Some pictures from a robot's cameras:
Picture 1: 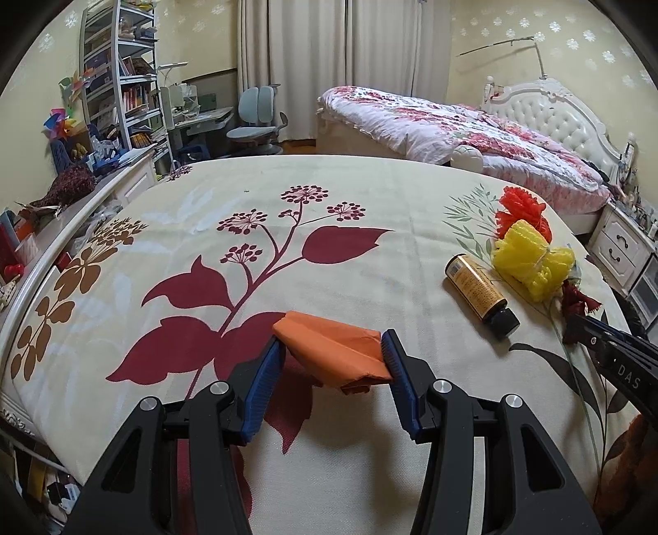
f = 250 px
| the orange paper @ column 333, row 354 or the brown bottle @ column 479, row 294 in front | the orange paper |
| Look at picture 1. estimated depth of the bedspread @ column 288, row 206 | 0.27 m |
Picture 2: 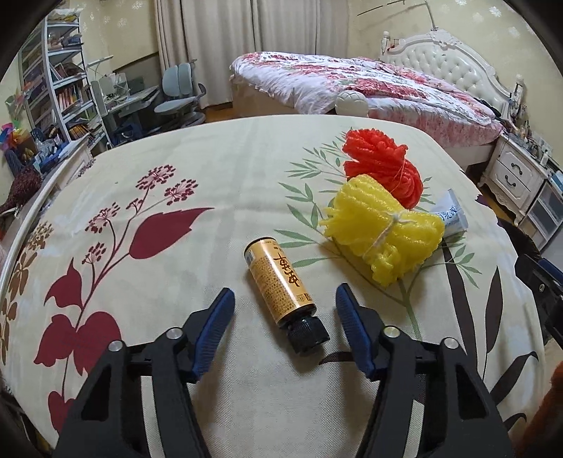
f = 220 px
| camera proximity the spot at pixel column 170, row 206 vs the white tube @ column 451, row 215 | the white tube @ column 451, row 215 |
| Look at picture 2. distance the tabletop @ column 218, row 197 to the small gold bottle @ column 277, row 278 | 0.12 m |
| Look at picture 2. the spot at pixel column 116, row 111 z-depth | 1.27 m |
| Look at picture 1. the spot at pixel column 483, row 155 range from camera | 0.60 m |
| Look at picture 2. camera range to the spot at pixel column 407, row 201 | 0.15 m |
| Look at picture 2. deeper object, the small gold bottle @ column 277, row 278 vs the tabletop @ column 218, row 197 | the tabletop |
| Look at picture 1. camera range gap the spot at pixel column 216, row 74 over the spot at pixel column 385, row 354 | 1.73 m |
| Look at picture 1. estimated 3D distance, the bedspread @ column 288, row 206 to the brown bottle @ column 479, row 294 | 0.21 m |
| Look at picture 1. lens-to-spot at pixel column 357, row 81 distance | 2.19 m |
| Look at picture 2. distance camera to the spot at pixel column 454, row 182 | 0.21 m |
